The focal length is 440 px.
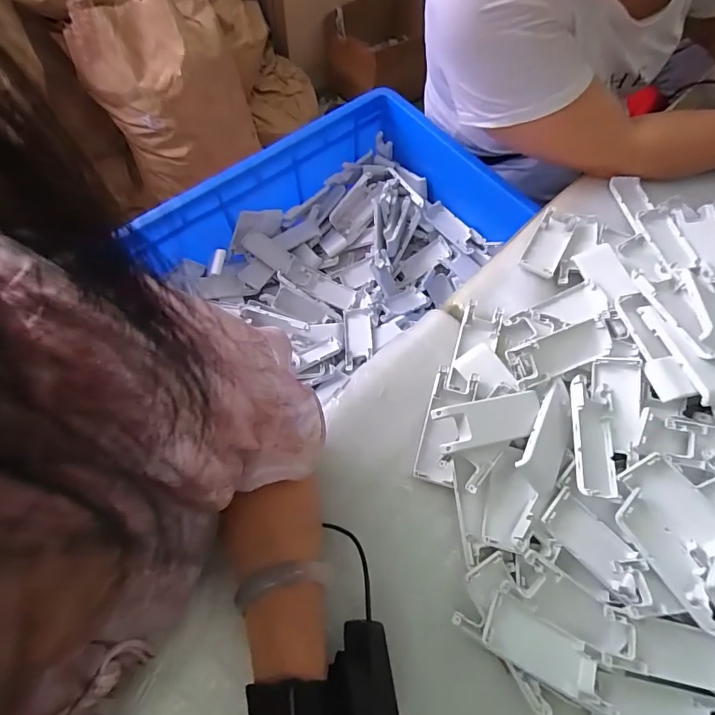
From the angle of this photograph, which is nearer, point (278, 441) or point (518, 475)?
point (278, 441)

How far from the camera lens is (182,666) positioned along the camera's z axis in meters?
0.338

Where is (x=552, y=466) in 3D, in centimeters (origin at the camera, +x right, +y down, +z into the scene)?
(16.8, 9.4, 37.6)

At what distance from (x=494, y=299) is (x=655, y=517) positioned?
0.241 metres

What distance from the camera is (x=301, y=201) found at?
730 mm

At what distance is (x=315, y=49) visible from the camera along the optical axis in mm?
1628

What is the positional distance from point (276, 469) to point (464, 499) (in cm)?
17.1

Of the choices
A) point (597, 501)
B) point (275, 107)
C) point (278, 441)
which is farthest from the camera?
point (275, 107)

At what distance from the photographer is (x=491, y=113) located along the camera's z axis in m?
0.498

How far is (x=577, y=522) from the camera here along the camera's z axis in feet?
1.198

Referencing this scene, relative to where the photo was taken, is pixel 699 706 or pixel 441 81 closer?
pixel 699 706

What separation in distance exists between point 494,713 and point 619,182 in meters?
0.579

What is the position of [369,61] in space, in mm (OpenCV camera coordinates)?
(41, -1031, 1521)

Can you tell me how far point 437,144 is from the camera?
0.686 m

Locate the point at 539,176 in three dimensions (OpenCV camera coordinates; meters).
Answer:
(0.282, -0.281, 0.676)

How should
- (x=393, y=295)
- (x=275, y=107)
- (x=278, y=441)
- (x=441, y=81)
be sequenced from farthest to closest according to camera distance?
(x=275, y=107)
(x=393, y=295)
(x=441, y=81)
(x=278, y=441)

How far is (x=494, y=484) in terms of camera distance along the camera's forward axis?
37.7 centimetres

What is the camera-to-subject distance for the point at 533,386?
0.395 m

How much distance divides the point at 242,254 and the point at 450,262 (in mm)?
342

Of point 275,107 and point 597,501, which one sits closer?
point 597,501

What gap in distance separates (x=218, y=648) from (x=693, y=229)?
63.2 cm

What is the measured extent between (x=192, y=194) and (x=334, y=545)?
510 millimetres

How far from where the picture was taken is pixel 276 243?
0.725 meters
